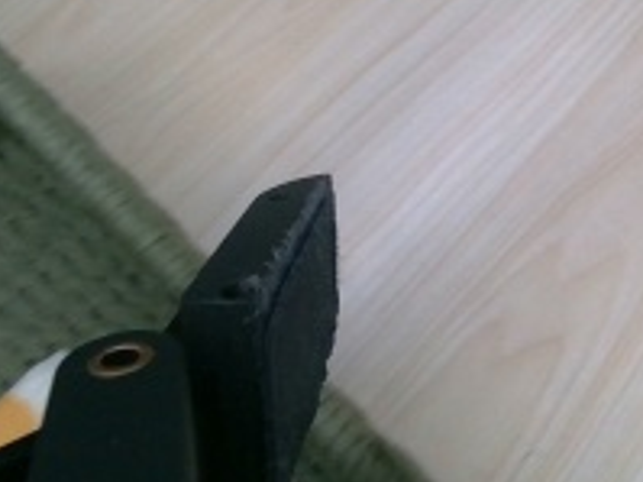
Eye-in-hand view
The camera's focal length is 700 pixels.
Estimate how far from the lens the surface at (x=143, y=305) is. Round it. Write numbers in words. Twenty-eight centimetres
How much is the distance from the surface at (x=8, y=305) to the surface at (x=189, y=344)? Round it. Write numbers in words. Twenty-three centimetres
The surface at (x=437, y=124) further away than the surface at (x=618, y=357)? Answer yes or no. Yes
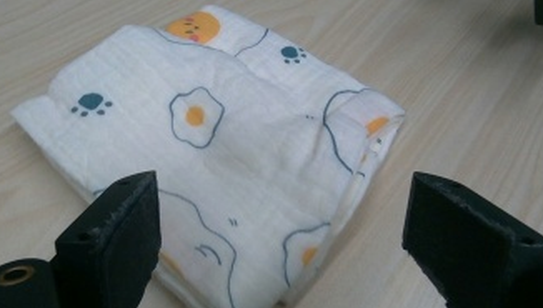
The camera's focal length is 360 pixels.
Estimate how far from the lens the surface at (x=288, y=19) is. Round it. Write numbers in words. Twenty-six centimetres
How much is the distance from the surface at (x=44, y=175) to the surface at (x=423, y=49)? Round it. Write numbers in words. Twenty-four centimetres
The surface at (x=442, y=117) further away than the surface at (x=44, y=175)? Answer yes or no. Yes
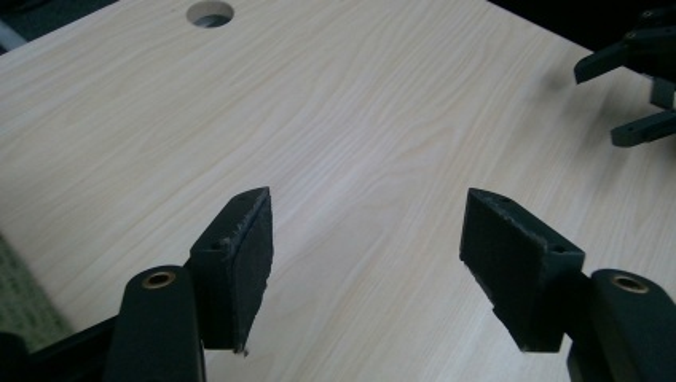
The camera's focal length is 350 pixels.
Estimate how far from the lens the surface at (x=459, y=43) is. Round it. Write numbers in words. Thirty-eight centimetres
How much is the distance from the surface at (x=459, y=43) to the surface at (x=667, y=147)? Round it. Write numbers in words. Twenty-two centimetres
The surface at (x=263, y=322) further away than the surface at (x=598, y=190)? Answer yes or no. No
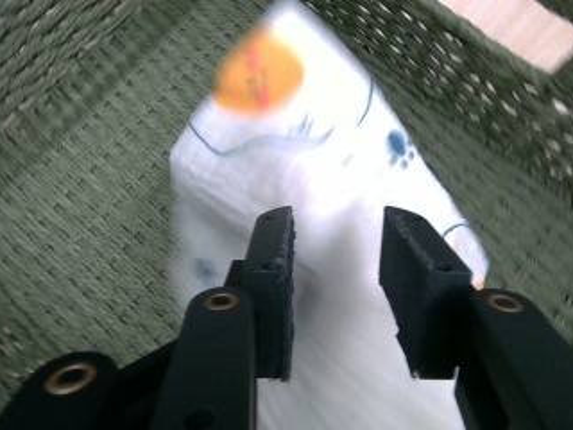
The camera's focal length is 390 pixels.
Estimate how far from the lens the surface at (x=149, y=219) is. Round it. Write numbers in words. Twenty-four centimetres
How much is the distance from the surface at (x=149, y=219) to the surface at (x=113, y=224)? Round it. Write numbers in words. Two centimetres
